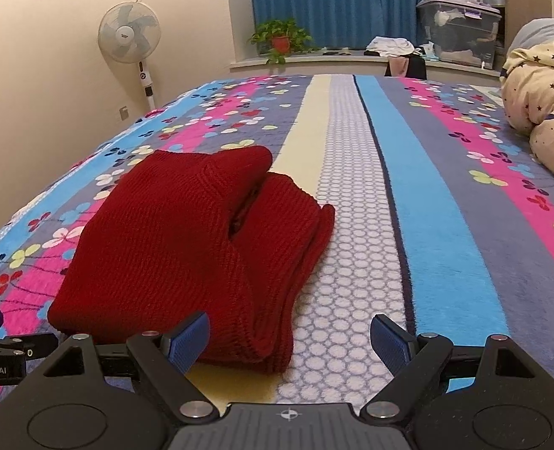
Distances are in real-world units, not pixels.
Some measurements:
Between the spot at pixel (326, 217) and the spot at pixel (455, 339), the distance is 20.4 cm.
The camera sees the spot at pixel (329, 33) at a depth of 226.1 cm.
Measured from the camera, the spot at pixel (455, 339) is 24.0 cm away.
Relative to the camera, the spot at pixel (326, 217) sits at a depth of 37.7 cm.
